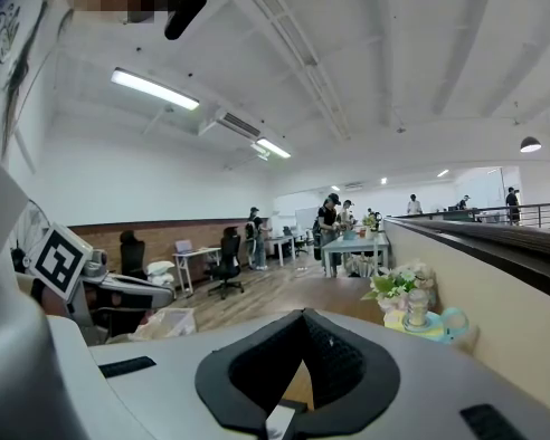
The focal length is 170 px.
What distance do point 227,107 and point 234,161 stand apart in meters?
2.039

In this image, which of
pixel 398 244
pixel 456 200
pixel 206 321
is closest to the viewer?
pixel 398 244

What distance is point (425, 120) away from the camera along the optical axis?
3207 millimetres

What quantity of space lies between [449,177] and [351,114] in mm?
3443

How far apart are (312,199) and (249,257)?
3.041 m

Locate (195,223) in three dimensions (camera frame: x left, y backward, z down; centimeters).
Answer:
(190.8, -391.2, 8.3)

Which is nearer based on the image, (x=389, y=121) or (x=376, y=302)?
(x=376, y=302)

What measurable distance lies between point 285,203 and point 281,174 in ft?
3.630

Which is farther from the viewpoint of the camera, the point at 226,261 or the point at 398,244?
the point at 226,261

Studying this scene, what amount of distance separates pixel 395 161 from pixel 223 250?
16.746ft

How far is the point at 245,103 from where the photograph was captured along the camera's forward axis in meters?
3.173

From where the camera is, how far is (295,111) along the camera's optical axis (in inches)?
139.86

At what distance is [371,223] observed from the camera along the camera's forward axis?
2.158 meters

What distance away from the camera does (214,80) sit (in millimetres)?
2488

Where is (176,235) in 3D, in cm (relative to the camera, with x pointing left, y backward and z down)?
(217.7, -350.7, 31.3)

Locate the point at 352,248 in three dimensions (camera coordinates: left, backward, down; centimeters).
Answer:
(-96.6, -193.8, 35.7)

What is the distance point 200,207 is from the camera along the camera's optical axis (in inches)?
160.43

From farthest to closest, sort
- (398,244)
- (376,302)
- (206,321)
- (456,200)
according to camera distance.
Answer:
1. (456,200)
2. (206,321)
3. (398,244)
4. (376,302)

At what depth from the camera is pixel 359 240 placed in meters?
2.224

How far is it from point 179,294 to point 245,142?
3.575 meters

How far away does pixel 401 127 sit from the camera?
123.45 inches

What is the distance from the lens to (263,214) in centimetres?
590.8

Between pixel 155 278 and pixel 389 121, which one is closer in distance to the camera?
pixel 155 278
